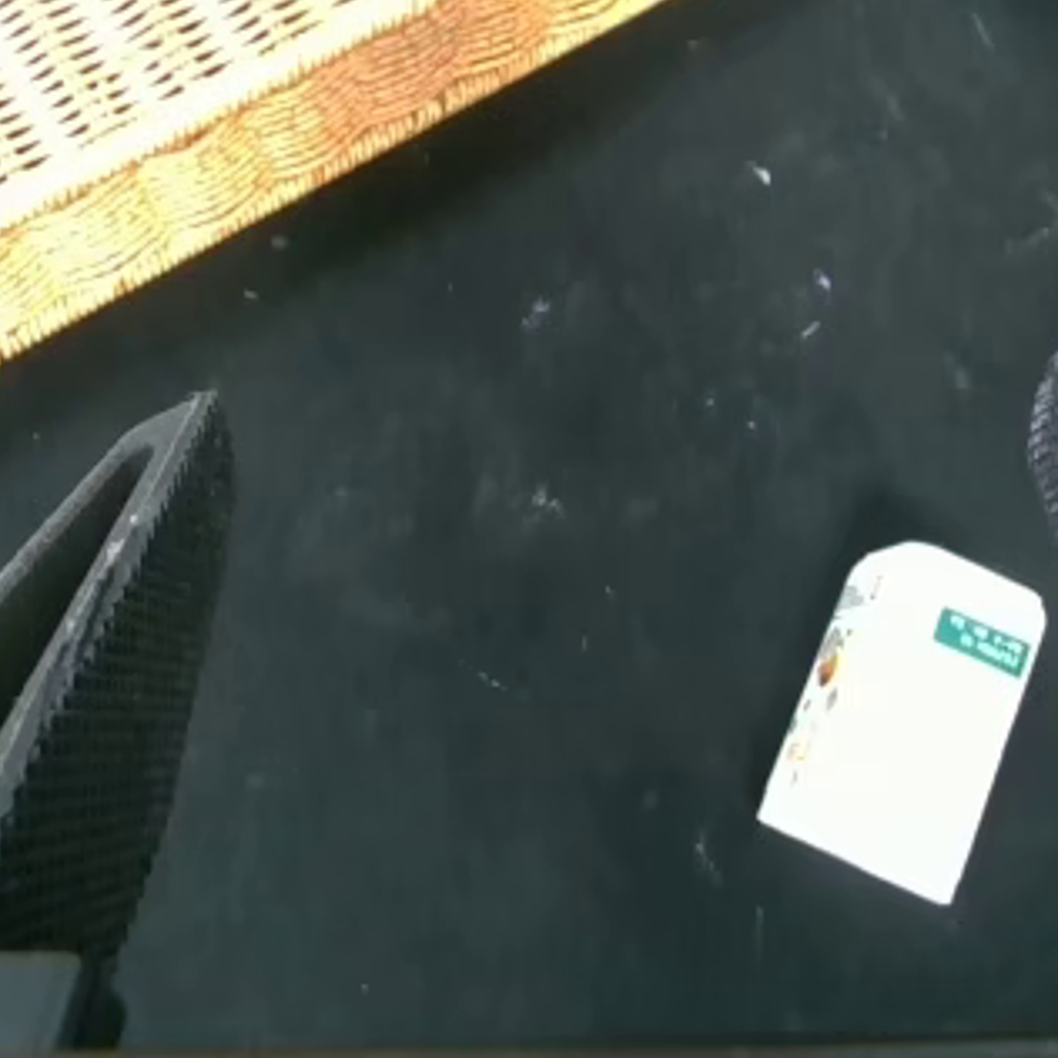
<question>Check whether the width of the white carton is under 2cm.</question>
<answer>No.</answer>
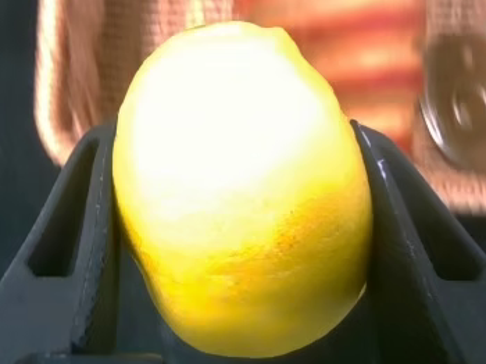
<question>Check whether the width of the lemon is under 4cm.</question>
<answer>No.</answer>
